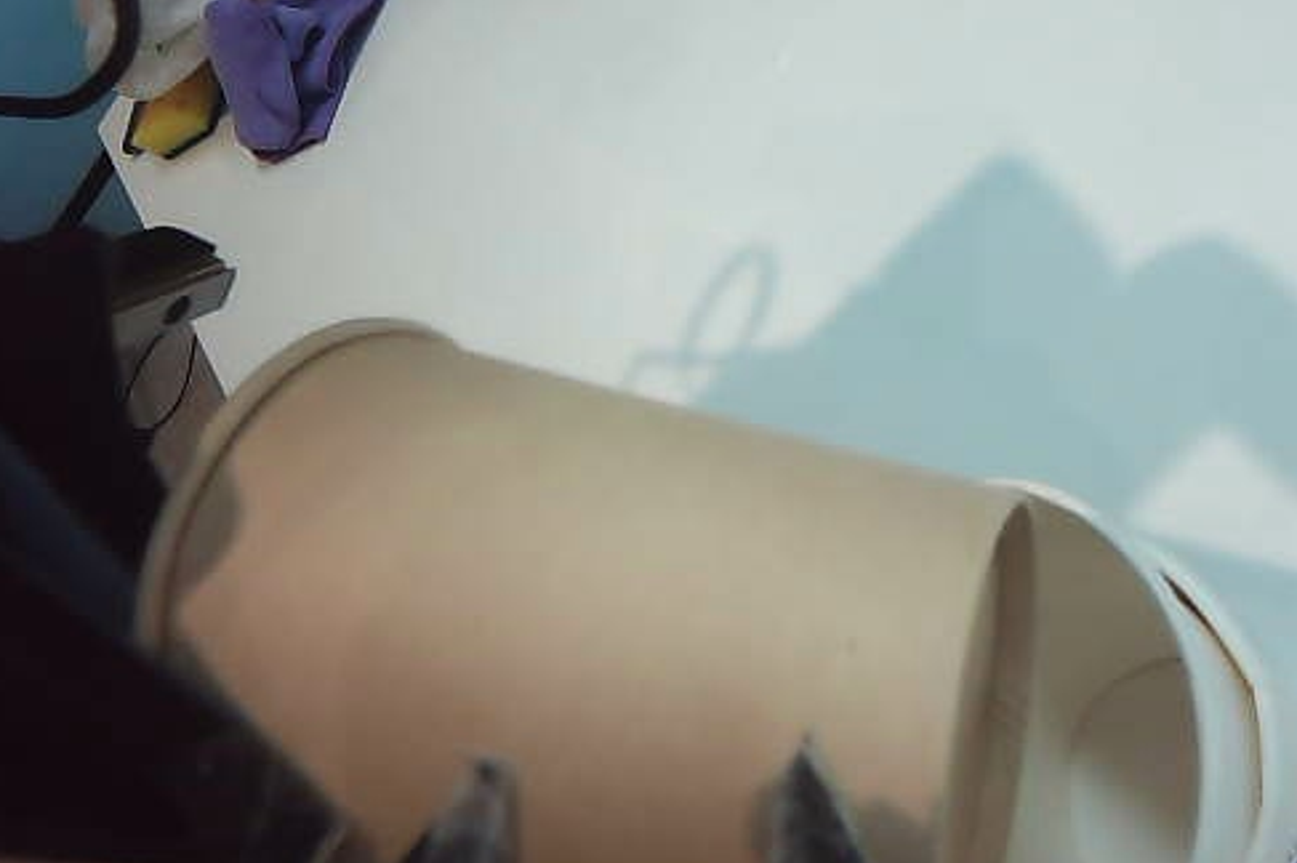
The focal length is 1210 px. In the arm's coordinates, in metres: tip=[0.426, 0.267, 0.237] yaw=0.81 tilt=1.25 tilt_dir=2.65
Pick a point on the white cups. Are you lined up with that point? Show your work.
White cups: at (1231, 776)
Going straight down, the gripper lands at: (886, 837)
Offset right in the image ≈ 0.011 m
Offset up in the image ≈ 0.017 m
Image right, in the arm's axes = (cos(yaw), sin(yaw)) = (cos(0.81), sin(0.81)) = (0.689, 0.724)
Image up, in the arm's axes = (-sin(yaw), cos(yaw)) = (-0.724, 0.689)
Move = offset right × image right + offset up × image up = 0.011 × (0.689, 0.724) + 0.017 × (-0.724, 0.689) = (-0.005, 0.020) m
Target = tip + move = (0.426, 0.267) + (-0.005, 0.020) = (0.421, 0.287) m
Distance to move = √((-0.005)² + 0.020²) = 0.021 m
Lined up (within 0.02 m)? 0.021 ≥ 0.02, so no
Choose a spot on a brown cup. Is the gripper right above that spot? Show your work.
Brown cup: at (595, 600)
Going straight down, the gripper lands at: (886, 837)
Offset right in the image ≈ -0.025 m
Offset up in the image ≈ 0.023 m
Image right, in the arm's axes = (cos(yaw), sin(yaw)) = (cos(0.81), sin(0.81)) = (0.689, 0.724)
Image up, in the arm's axes = (-sin(yaw), cos(yaw)) = (-0.724, 0.689)
Move = offset right × image right + offset up × image up = -0.025 × (0.689, 0.724) + 0.023 × (-0.724, 0.689) = (-0.034, -0.002) m
Target = tip + move = (0.426, 0.267) + (-0.034, -0.002) = (0.392, 0.265) m
Distance to move = √((-0.034)² + (-0.002)²) = 0.034 m
Lined up (within 0.02 m)? 0.034 ≥ 0.02, so no
